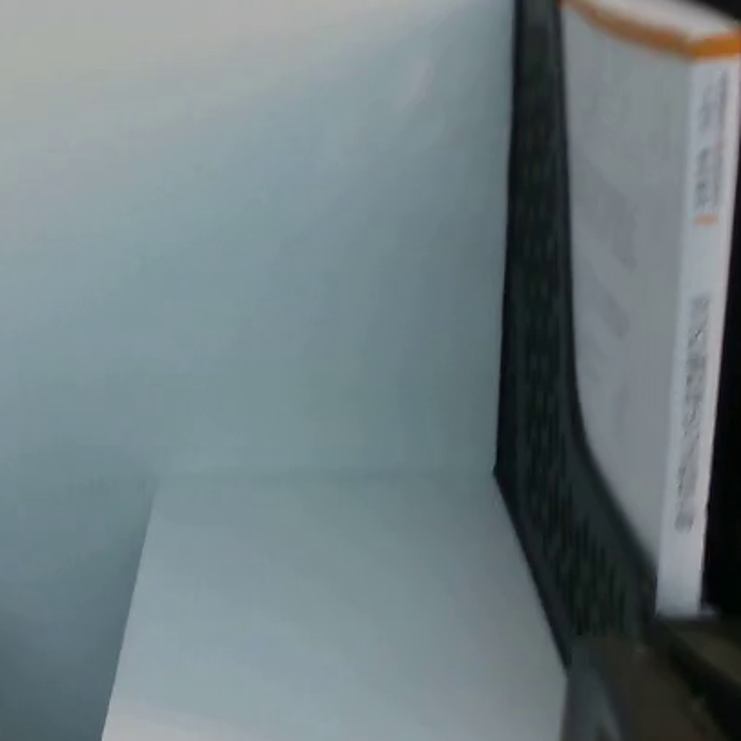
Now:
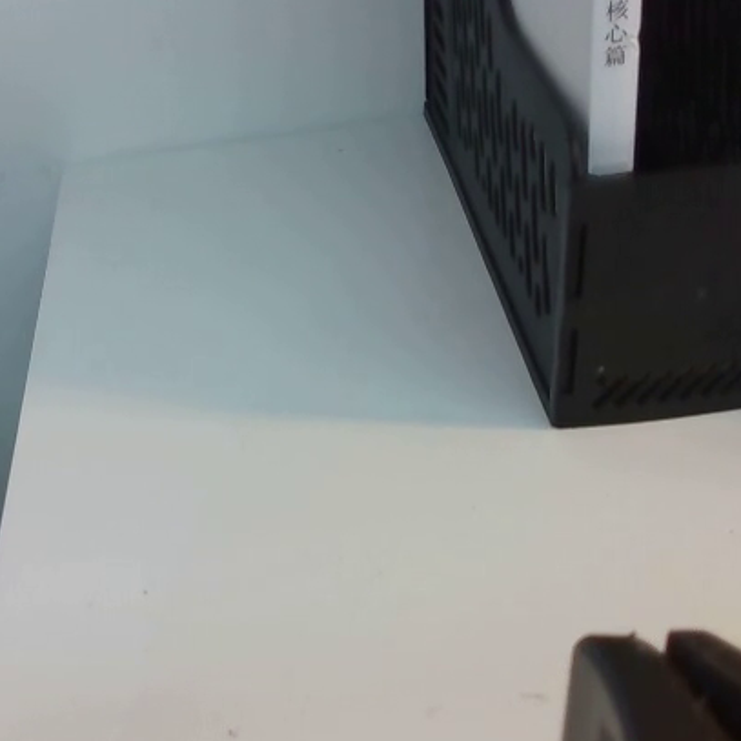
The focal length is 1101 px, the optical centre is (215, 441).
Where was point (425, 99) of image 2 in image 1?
[495, 463]
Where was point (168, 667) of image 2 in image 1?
out of view
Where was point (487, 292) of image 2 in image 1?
[550, 671]
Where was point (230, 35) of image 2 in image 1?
[324, 389]
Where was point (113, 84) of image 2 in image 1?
[214, 418]
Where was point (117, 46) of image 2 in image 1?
[222, 388]
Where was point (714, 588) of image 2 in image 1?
out of view
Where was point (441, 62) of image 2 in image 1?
[516, 439]
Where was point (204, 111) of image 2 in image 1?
[293, 449]
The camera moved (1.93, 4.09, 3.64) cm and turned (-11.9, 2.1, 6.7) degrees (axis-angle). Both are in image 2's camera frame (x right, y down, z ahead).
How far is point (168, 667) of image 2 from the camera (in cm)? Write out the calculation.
Match in image 1: out of view, so can't triangulate
Depth by eye ≈ 30.7 cm
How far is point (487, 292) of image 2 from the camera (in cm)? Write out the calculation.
Match in image 1: (550, 671)
Lens distortion: small
Corrected for the turn = (550, 671) rotated by (11.9, -2.1, -6.7) degrees = (511, 401)
Shift in y = 401 − 292 = 109 px
Pixels from centre = 401 − 441 = -40 px
Depth = (focal length × move down − pixels from centre × move ahead) ÷ shift = (1101 × 4.09 − (-40) × 3.64) ÷ 109 = (4503.09 − (-145.6)) ÷ 109 = 4648.69 ÷ 109 = 42.6 cm
